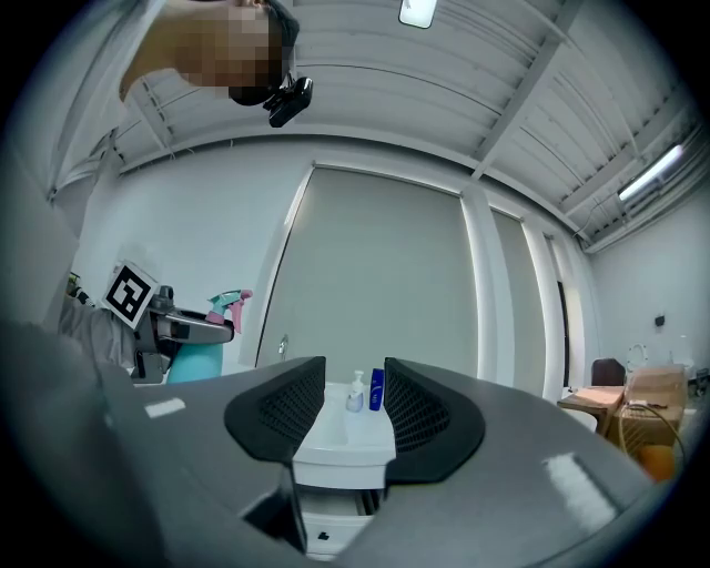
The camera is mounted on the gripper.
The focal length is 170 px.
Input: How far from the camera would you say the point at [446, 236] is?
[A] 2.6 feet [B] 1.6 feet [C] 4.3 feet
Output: [C] 4.3 feet
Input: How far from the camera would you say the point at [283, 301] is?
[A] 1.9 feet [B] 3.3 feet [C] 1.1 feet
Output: [B] 3.3 feet
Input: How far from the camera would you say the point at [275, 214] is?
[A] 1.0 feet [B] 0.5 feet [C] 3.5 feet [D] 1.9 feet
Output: [C] 3.5 feet
